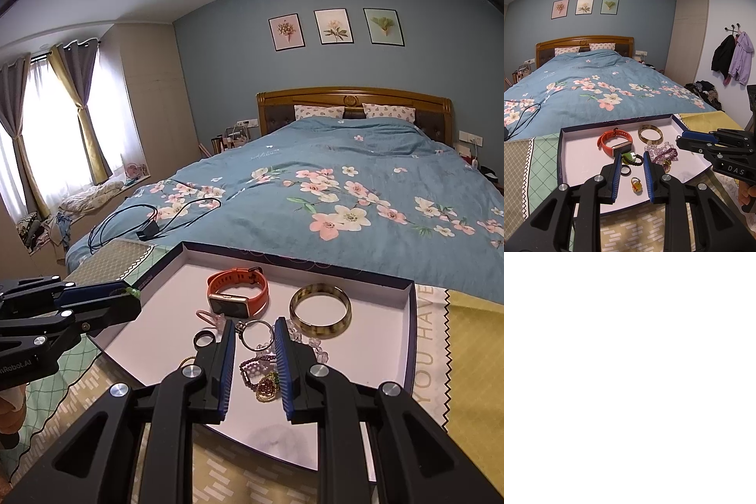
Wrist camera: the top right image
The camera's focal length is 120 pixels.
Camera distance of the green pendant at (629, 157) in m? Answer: 0.12 m
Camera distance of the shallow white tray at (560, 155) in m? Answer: 0.19 m
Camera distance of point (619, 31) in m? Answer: 1.67 m
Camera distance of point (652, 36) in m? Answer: 1.88 m
